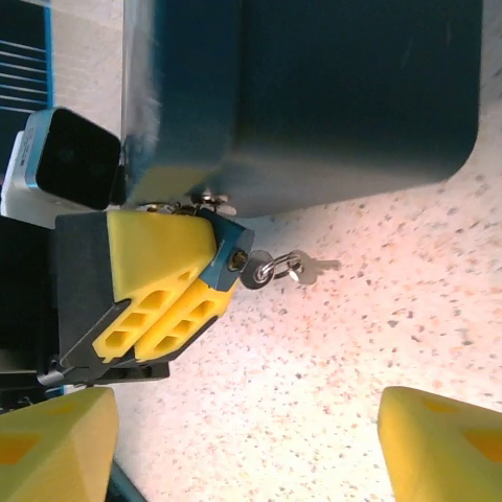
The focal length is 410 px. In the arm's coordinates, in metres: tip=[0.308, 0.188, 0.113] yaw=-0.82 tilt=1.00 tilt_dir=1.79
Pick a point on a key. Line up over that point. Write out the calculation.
Key: at (305, 269)
Going straight down, the gripper lands at: (466, 341)
Error right in the picture ≈ -0.030 m
Error up in the picture ≈ 0.029 m
Picture right, in the arm's axes = (cos(yaw), sin(yaw)) = (cos(-0.82), sin(-0.82)) = (0.682, -0.731)
Picture up, in the arm's axes = (-sin(yaw), cos(yaw)) = (0.731, 0.682)
Move = error right · picture right + error up · picture up = -0.030 · (0.682, -0.731) + 0.029 · (0.731, 0.682) = (0.001, 0.042) m
New position = tip + move = (0.308, 0.188) + (0.001, 0.042) = (0.309, 0.230) m
Distance to move = √(0.001² + 0.042²) = 0.042 m
Lined up before the move (within 0.02 m)? 0.042 ≥ 0.02, so no
